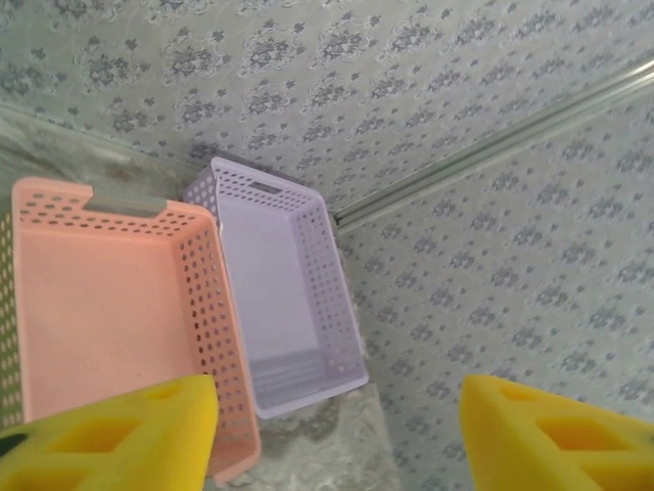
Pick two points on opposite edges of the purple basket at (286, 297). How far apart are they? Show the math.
Physical size ≈ 34.4 cm
Edges: (243, 165), (322, 399)
Size in the image = √((322 - 243)² + (399 - 165)²) = 247 px
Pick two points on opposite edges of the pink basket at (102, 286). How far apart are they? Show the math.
Physical size ≈ 20.8 cm
Edges: (19, 337), (236, 322)
Size in the image = √((236 - 19)² + (337 - 322)²) = 218 px
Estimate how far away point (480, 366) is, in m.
0.76
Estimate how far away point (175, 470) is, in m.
0.07
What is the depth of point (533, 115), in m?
0.73
